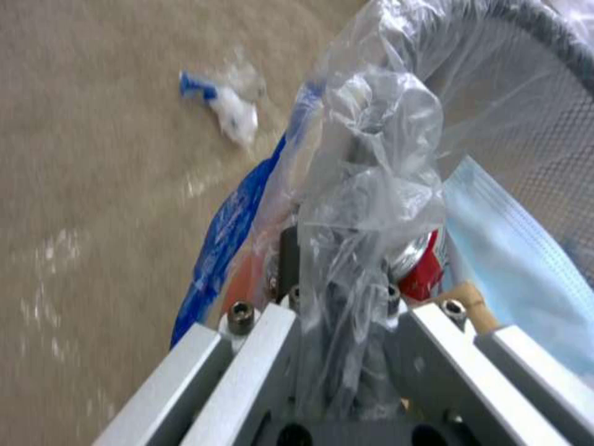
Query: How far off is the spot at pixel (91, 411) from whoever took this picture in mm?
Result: 327
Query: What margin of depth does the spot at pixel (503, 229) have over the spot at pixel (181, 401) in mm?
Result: 88
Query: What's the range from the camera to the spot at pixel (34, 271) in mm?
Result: 366
